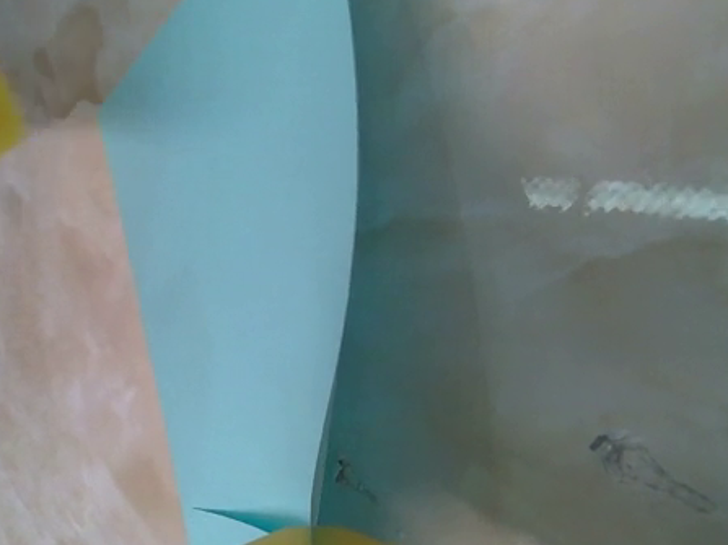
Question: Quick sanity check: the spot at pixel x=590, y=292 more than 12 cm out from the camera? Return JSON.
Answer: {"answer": false}

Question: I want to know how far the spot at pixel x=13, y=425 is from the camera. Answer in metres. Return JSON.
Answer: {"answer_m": 0.222}

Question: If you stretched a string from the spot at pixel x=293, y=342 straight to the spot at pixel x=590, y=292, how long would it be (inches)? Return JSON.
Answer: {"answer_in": 2.3}

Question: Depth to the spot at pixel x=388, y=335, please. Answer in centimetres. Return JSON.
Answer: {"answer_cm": 10.9}

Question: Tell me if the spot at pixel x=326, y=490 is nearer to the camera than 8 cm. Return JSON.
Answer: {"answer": false}

